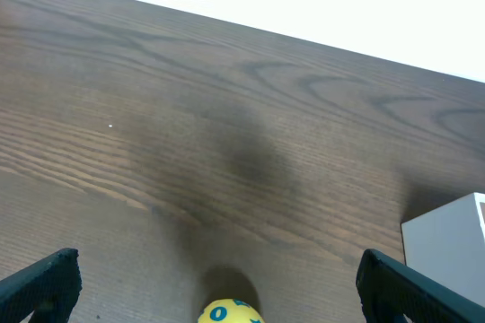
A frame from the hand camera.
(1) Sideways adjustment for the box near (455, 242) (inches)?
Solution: About 8.8 in to the right.
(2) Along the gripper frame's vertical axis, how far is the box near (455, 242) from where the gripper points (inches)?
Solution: Go 4.5 in down.
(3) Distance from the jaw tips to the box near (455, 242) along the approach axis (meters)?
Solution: The box near (455, 242): 0.139 m.
